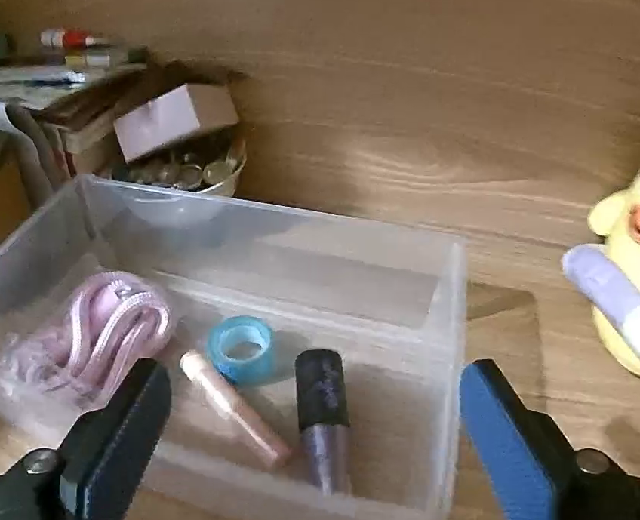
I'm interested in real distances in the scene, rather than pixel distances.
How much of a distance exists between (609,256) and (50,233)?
35.9 centimetres

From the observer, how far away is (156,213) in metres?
0.291

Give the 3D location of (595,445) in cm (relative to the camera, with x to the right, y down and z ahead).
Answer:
(16.3, 11.0, 22.5)

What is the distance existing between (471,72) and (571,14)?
0.287 feet

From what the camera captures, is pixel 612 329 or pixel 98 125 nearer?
pixel 612 329

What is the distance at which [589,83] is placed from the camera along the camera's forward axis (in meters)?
0.276

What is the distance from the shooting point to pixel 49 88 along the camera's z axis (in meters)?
0.273

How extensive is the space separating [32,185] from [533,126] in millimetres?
376

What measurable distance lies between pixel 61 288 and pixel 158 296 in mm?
78

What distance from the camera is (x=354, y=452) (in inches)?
9.05

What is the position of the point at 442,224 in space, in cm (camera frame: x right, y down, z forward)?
(10.3, -3.0, 38.3)

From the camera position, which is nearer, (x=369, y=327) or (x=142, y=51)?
(x=369, y=327)

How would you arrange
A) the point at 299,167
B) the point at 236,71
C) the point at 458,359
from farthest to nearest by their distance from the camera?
the point at 299,167, the point at 236,71, the point at 458,359

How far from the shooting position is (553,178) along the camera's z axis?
0.331 metres

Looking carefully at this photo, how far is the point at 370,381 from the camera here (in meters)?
0.267

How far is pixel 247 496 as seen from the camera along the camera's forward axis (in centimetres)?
16.0

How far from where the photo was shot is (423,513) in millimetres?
138

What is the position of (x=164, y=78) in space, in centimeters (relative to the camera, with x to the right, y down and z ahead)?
(-11.3, -13.1, 30.8)

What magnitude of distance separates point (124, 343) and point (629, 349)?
298mm

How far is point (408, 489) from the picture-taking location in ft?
0.699

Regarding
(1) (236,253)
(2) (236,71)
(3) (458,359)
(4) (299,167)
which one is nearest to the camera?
(3) (458,359)

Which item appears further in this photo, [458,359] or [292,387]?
[292,387]
